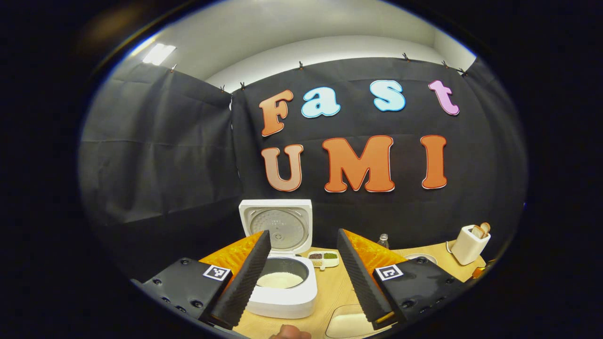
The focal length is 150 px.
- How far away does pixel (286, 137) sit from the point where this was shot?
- 935 mm from the camera.
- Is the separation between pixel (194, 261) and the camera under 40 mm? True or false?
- False
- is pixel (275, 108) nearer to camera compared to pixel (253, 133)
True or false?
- True
